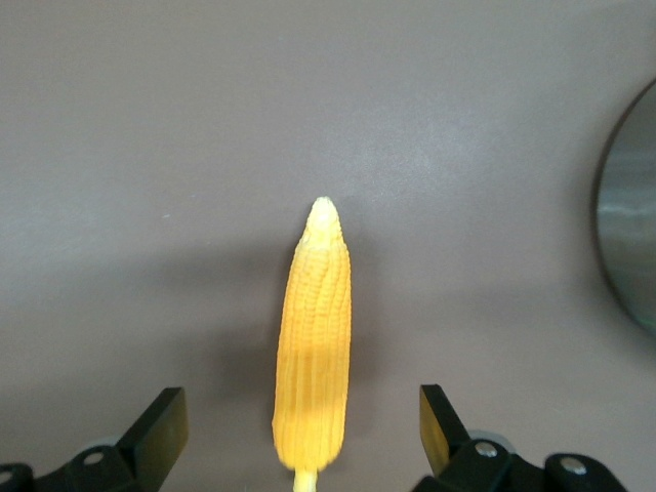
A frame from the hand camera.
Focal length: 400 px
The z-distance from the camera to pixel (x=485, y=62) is 0.27 m.
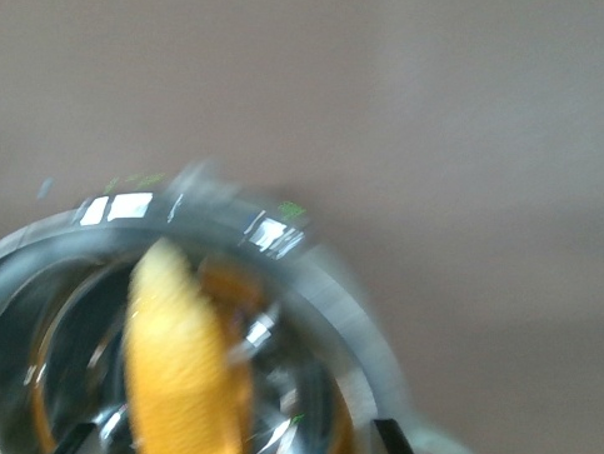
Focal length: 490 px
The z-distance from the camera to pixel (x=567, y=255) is 0.33 m.
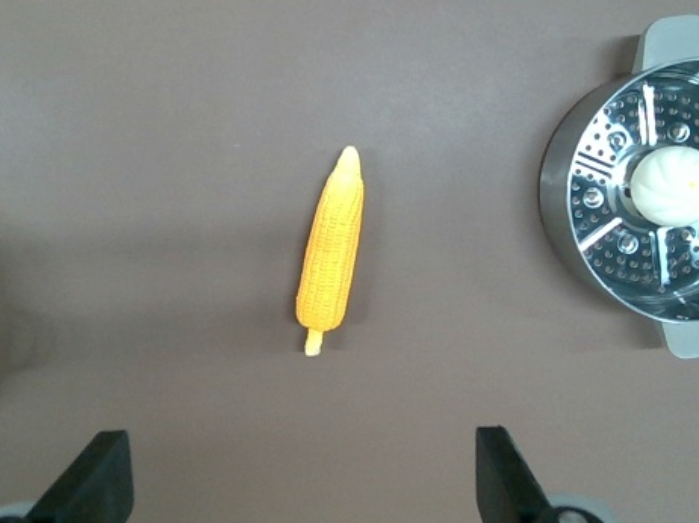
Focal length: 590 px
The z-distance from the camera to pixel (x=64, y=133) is 0.58 m.
